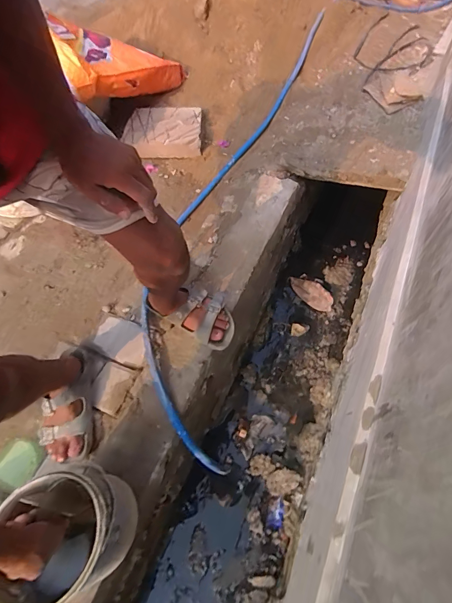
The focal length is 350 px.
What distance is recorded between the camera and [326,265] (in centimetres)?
134.8

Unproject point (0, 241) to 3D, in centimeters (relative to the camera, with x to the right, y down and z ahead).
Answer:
(-64.2, -19.8, 112.3)

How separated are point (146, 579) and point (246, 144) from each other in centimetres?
129.7

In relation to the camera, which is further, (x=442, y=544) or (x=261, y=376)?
(x=261, y=376)

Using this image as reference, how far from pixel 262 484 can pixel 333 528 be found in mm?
614

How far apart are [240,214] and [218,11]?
0.940 meters

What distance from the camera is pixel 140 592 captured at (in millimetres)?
1006

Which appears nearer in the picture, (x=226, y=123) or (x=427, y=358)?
(x=427, y=358)

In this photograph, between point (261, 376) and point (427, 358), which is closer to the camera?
point (427, 358)

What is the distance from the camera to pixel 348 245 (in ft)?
4.501

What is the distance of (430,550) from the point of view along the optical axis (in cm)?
26.9

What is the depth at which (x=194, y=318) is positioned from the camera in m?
0.901

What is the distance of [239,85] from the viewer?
1241mm

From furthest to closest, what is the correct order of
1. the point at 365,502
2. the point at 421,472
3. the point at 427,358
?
the point at 365,502, the point at 427,358, the point at 421,472

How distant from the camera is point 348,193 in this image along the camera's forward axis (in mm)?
1352

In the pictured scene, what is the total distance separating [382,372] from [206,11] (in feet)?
4.852

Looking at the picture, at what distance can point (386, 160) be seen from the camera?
960mm

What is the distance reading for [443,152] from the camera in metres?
0.659

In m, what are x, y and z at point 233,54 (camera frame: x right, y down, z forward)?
(0.034, -0.971, 1.230)

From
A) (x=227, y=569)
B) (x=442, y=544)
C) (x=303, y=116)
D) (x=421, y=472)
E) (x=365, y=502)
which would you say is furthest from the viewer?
(x=303, y=116)

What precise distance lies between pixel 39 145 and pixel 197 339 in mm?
551

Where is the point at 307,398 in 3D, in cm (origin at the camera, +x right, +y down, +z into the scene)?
(29.0, 31.1, 119.5)

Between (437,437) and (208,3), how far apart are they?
5.344ft
